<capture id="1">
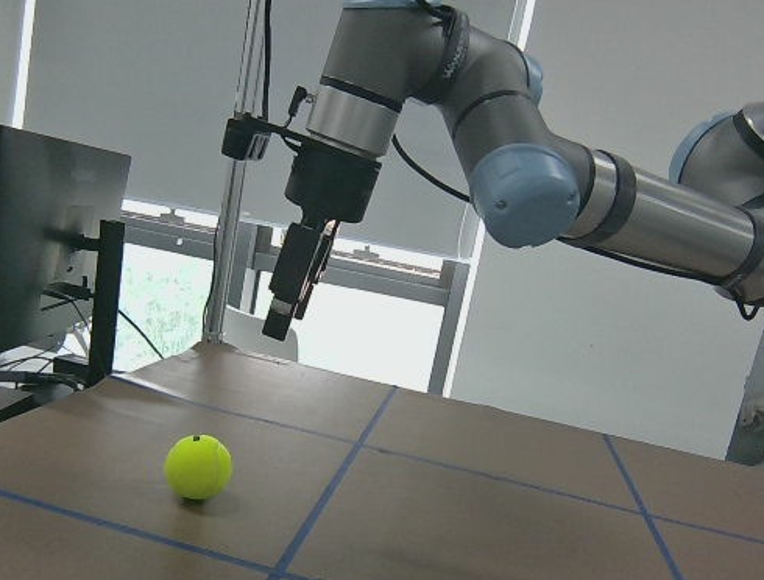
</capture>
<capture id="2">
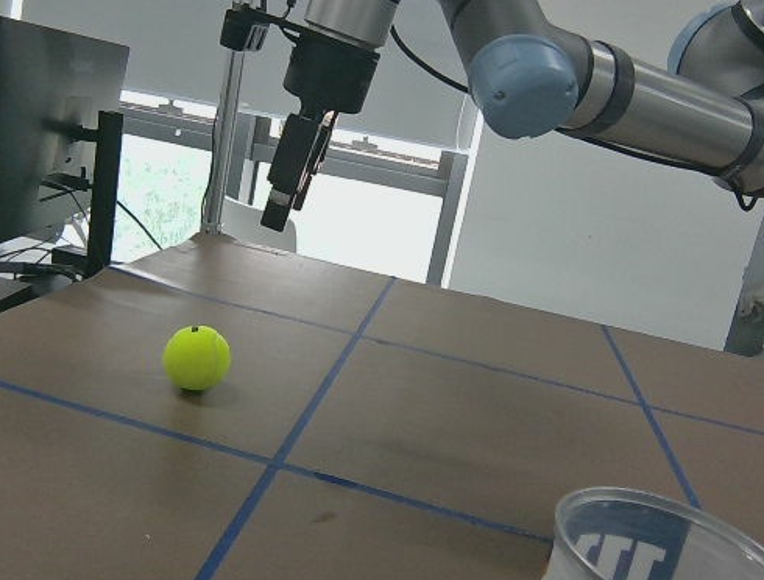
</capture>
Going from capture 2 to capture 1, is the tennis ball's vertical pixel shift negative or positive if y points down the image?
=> Positive
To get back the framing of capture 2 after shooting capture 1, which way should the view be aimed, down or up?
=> Down
